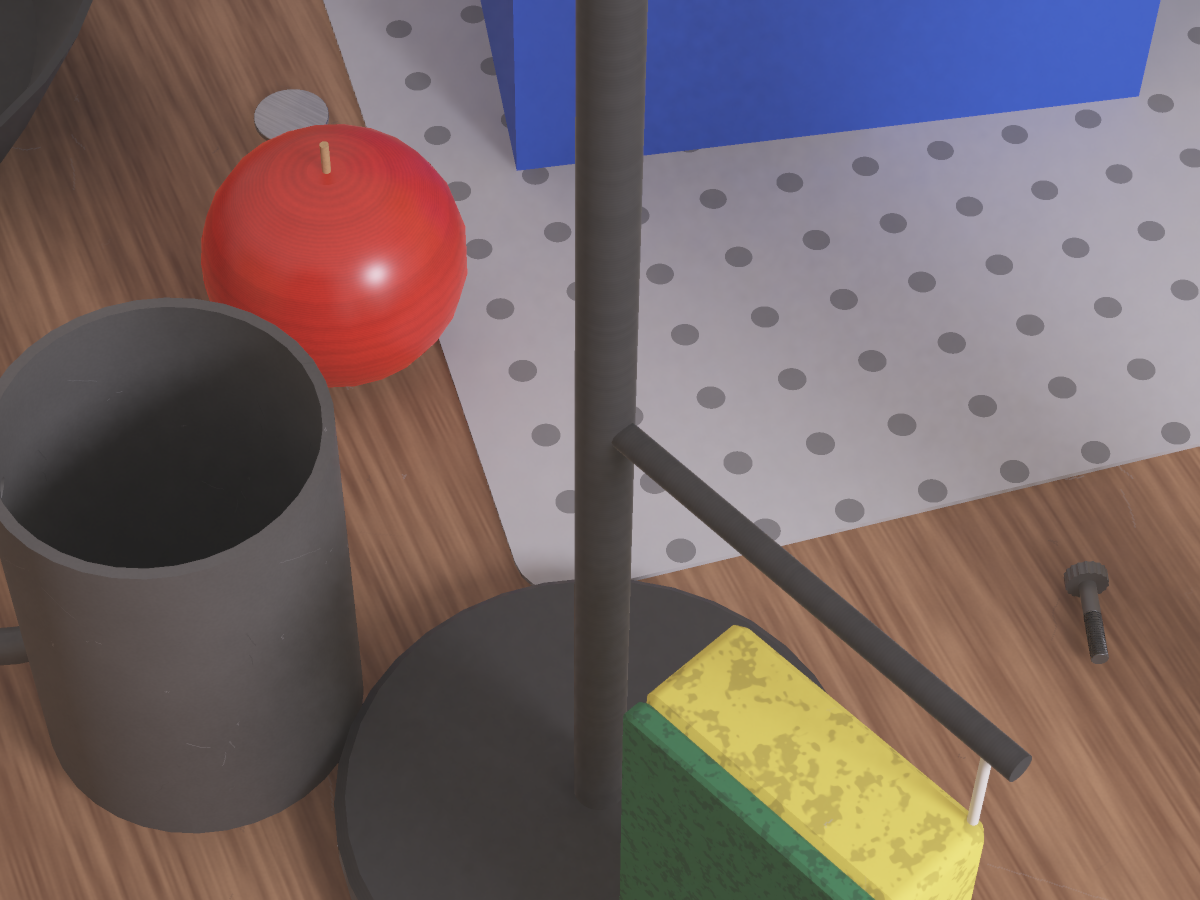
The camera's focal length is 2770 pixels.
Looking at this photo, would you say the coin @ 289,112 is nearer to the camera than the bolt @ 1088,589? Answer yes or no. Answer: No
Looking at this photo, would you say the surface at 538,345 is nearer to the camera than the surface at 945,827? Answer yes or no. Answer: No
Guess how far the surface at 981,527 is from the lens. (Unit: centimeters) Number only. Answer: 77.8
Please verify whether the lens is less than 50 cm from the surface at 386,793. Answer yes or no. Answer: No
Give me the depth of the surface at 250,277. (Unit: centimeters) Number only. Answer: 76.0
